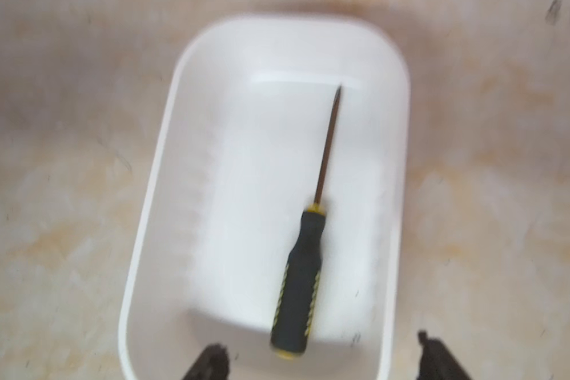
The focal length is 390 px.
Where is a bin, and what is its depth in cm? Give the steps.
Position in the image: (152, 235)
Endpoints: (140, 219), (400, 241)
Span in the image = √((400 − 140)² + (241 − 219)²) = 261 px
Real span ≈ 16.5 cm
Depth = focal length × real span / span in the image = 390 × 16.5 / 261 = 24.7 cm
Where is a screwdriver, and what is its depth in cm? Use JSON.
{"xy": [305, 270], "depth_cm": 26.6}
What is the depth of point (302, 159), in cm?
30.8
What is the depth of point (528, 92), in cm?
29.5
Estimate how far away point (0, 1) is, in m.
0.417
